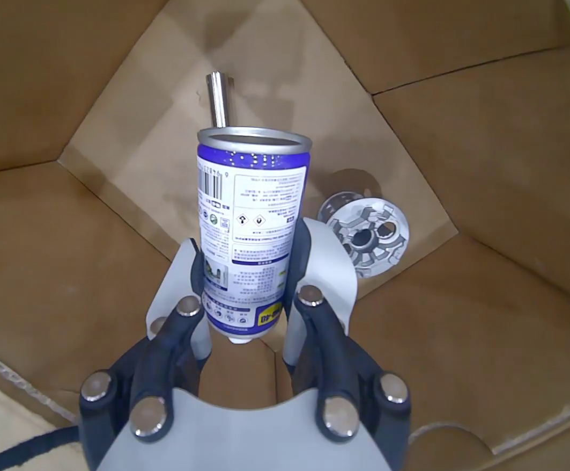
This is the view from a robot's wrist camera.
what is distance of point (365, 358) to the camera
=> 81 millimeters
what is distance of point (50, 311) to the camera
=> 129 millimeters
what is distance of point (477, 167) to the camera
=> 143 millimeters
what is distance of point (408, 293) to the camera
=> 236 millimeters
what is distance of point (58, 96) to the camera
=> 137 millimeters
what is distance of point (491, 410) to the camera
=> 147 millimeters
